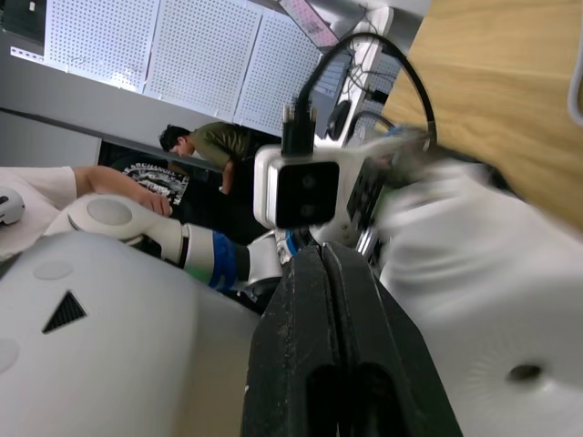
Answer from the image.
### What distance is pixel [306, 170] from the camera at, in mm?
209 millimetres

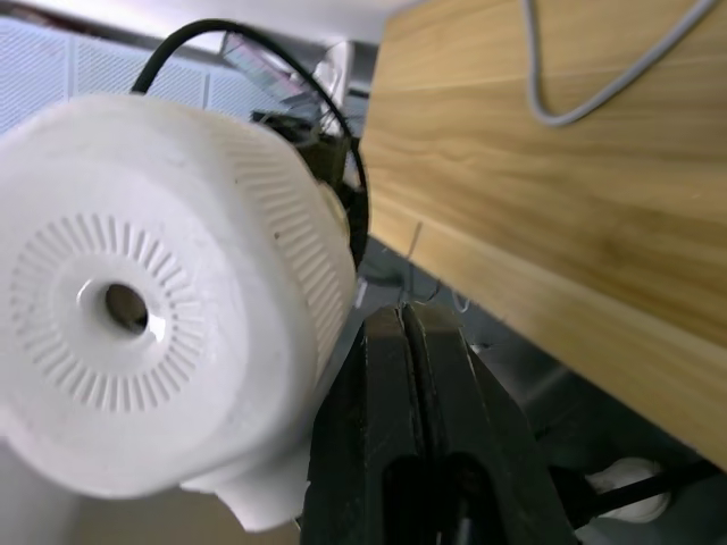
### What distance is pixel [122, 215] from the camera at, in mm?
61 millimetres

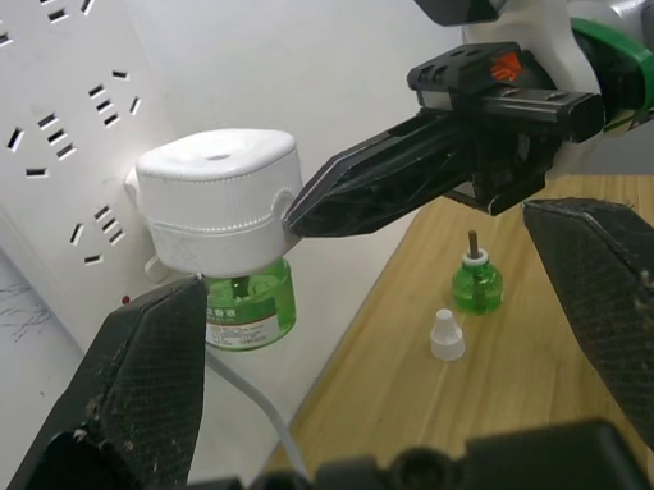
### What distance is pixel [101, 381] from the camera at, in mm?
68 millimetres

